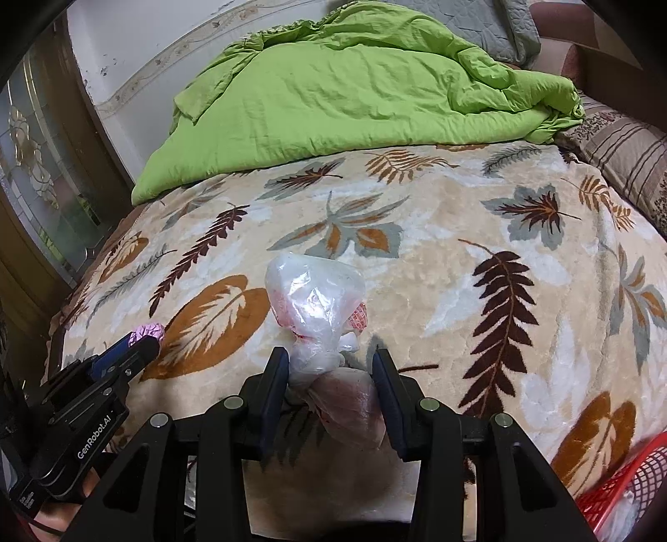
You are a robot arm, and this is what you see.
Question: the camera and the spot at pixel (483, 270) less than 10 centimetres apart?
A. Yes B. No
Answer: B

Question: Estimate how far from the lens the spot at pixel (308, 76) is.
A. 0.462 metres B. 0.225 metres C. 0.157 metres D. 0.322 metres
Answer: A

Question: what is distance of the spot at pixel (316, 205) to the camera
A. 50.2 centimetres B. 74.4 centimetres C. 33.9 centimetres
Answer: C

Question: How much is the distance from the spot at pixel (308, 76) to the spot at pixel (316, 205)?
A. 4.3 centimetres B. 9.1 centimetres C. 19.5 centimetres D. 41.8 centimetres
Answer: D

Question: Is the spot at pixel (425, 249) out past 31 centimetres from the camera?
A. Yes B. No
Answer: B

